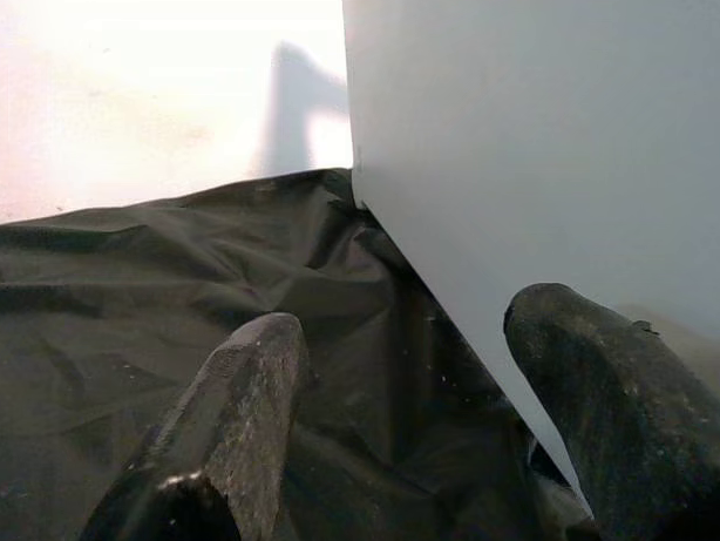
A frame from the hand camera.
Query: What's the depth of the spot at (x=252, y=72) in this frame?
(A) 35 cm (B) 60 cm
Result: (B)
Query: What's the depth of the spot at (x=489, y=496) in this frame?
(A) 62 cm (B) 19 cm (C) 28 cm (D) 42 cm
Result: (B)
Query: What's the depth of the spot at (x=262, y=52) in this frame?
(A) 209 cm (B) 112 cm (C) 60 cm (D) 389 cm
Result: (C)
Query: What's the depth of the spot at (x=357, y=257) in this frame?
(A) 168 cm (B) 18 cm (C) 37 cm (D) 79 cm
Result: (C)
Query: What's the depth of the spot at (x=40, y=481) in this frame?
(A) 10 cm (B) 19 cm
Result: (B)
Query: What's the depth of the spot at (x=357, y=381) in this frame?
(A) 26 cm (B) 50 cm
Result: (A)
